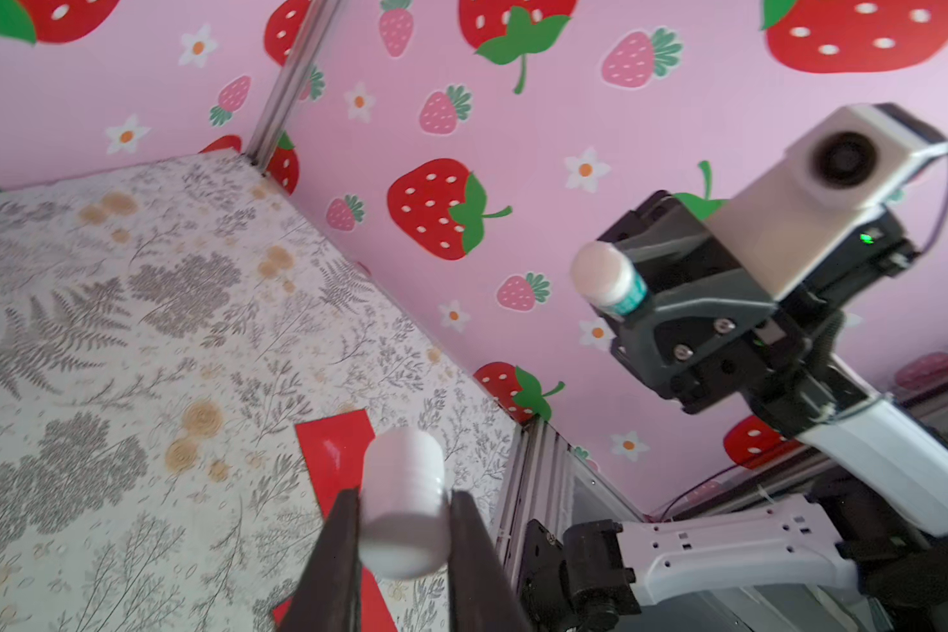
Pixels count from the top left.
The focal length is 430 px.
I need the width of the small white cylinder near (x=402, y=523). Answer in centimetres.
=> 1.7 cm.
